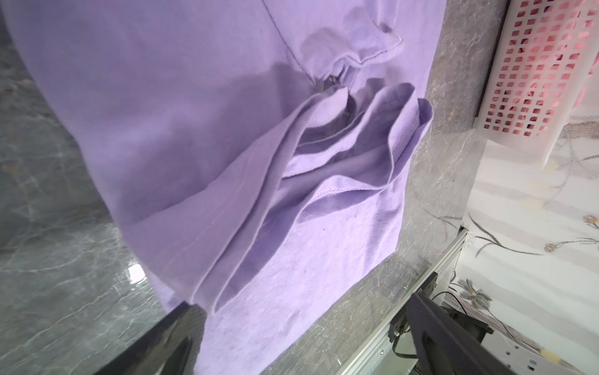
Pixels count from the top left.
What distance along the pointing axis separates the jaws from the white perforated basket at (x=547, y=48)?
10.3 in.
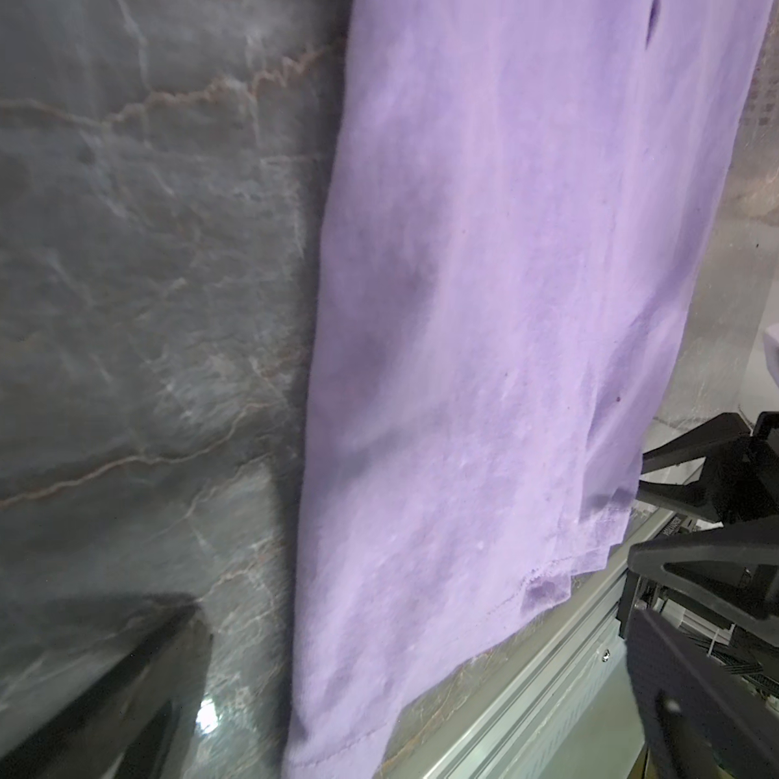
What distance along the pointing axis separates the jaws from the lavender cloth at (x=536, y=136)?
2.3 in.
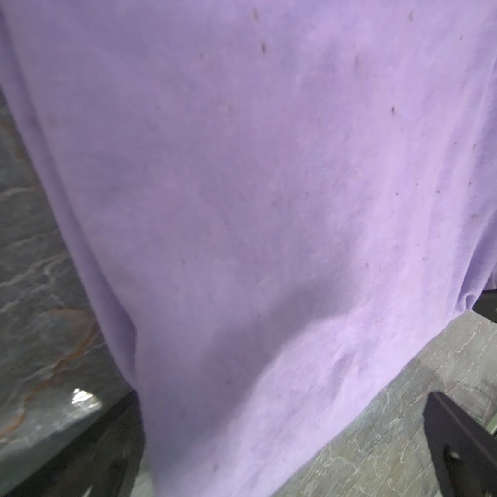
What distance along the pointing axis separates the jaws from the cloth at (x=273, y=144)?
1.1 in.
